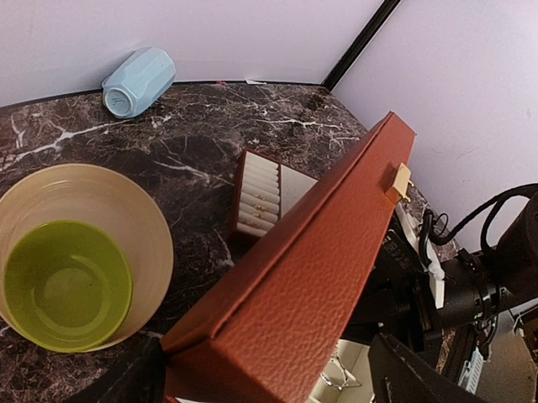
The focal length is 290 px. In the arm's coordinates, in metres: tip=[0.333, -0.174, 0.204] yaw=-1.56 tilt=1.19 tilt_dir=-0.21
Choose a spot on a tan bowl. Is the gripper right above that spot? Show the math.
Tan bowl: pixel (92, 195)
Going straight down, the gripper lands at: (268, 355)
Gap right in the picture ~ -0.121 m
Gap up in the picture ~ 0.172 m
Picture right, in the arm's axes = (cos(yaw), sin(yaw)) = (cos(-1.56), sin(-1.56)) = (0.011, -1.000)
Picture up, in the arm's axes = (-sin(yaw), cos(yaw)) = (1.000, 0.011)
Move = gap right * picture right + gap up * picture up = -0.121 * (0.011, -1.000) + 0.172 * (1.000, 0.011) = (0.171, 0.123) m
Target = tip + move = (0.333, -0.174) + (0.171, 0.123) = (0.504, -0.051) m
Distance to move = sqrt(0.171**2 + 0.123**2) = 0.211 m
Lined up (within 0.02 m)? 0.211 >= 0.02, so no
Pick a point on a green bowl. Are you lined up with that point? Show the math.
Green bowl: pixel (68, 281)
Going straight down, the gripper lands at: (268, 355)
Gap right in the picture ~ -0.110 m
Gap up in the picture ~ 0.068 m
Picture right, in the arm's axes = (cos(yaw), sin(yaw)) = (cos(-1.56), sin(-1.56)) = (0.011, -1.000)
Picture up, in the arm's axes = (-sin(yaw), cos(yaw)) = (1.000, 0.011)
Move = gap right * picture right + gap up * picture up = -0.110 * (0.011, -1.000) + 0.068 * (1.000, 0.011) = (0.067, 0.111) m
Target = tip + move = (0.333, -0.174) + (0.067, 0.111) = (0.400, -0.063) m
Distance to move = sqrt(0.067**2 + 0.111**2) = 0.130 m
Lined up (within 0.02 m)? 0.130 >= 0.02, so no
